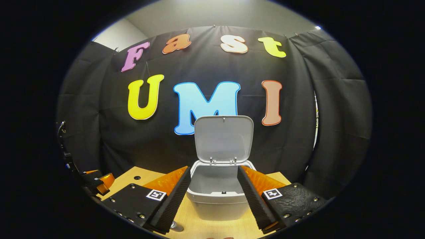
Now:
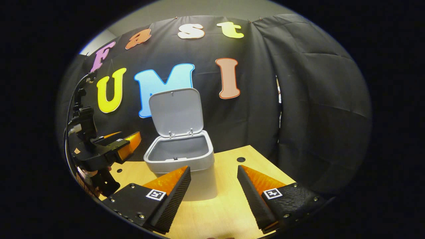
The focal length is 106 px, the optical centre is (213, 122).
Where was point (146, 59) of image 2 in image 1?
[187, 69]
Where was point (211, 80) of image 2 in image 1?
[256, 104]
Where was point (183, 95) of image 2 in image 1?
[235, 122]
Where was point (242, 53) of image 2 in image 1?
[286, 75]
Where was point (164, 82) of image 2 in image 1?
[207, 100]
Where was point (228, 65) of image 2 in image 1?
[273, 88]
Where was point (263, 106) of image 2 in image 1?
[300, 134]
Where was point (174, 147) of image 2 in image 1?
[214, 174]
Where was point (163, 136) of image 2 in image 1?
[203, 161]
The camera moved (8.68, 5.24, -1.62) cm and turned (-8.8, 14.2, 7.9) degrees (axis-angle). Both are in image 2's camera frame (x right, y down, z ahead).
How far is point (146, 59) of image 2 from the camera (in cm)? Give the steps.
In image 1: (187, 69)
Lens distortion: too large to triangulate
Depth ≈ 42.6 cm
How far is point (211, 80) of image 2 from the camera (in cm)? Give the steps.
In image 1: (256, 104)
Lens distortion: too large to triangulate
Depth ≈ 55.2 cm
